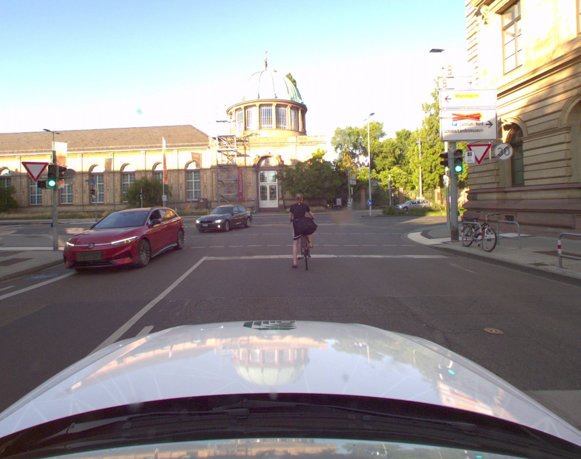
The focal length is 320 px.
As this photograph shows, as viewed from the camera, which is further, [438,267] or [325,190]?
[325,190]

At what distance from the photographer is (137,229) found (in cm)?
792

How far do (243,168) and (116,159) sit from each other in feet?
63.0

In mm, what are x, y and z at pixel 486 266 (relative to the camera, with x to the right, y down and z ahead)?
(4506, 819, 7890)

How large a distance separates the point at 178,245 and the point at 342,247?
222 inches

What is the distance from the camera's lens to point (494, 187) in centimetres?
1422

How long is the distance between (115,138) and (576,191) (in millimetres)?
53362

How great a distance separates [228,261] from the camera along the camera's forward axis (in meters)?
8.40

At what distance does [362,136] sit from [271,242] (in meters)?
71.2

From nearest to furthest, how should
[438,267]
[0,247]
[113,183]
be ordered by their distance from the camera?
[438,267]
[0,247]
[113,183]

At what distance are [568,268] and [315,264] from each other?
5.02m

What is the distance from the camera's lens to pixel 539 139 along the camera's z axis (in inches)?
461

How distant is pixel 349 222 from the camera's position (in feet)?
74.6

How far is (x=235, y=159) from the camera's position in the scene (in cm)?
4183

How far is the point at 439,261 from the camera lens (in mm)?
8459

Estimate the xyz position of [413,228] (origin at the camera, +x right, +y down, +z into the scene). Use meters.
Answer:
(6.74, -0.12, 18.40)

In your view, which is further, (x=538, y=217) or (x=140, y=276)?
(x=538, y=217)

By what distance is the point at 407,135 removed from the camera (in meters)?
74.5

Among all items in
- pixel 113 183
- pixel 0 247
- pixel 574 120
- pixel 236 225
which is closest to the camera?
pixel 574 120

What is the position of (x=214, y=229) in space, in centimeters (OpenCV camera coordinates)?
(-425, -3, 1710)

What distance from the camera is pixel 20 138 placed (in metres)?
48.7

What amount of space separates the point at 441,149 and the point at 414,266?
4242 cm

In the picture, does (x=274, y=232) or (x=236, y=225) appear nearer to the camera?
(x=274, y=232)
